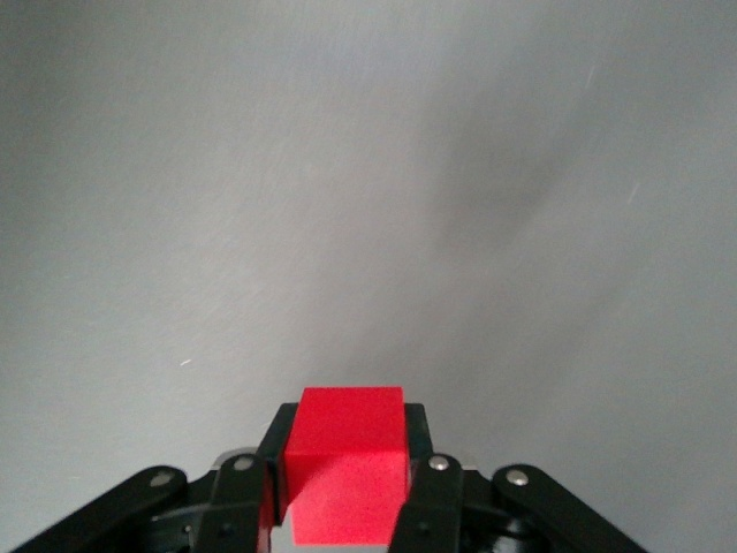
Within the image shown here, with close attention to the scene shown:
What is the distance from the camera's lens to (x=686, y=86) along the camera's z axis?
0.228 meters

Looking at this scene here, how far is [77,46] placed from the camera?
0.759ft

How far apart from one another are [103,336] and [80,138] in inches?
4.95

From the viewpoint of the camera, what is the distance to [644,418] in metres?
0.301

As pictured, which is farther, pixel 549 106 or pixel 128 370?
pixel 128 370

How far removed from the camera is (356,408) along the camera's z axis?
13.8 centimetres

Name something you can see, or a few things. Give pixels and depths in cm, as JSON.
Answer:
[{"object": "red cube", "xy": [346, 467], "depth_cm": 12.0}]

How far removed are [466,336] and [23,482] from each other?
1.154ft

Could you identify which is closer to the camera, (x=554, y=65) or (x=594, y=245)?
(x=554, y=65)

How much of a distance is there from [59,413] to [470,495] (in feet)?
1.062

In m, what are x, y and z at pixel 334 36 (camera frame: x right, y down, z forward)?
(-0.019, -0.123, 0.226)

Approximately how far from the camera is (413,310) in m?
0.278

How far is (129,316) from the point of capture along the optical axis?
0.937 feet

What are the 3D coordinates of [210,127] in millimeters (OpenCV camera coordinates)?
(-88, -83, 243)

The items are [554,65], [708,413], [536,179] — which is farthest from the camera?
[708,413]

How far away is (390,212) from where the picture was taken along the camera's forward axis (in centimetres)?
25.6

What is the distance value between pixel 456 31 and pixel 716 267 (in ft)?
0.671

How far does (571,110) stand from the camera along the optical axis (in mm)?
234
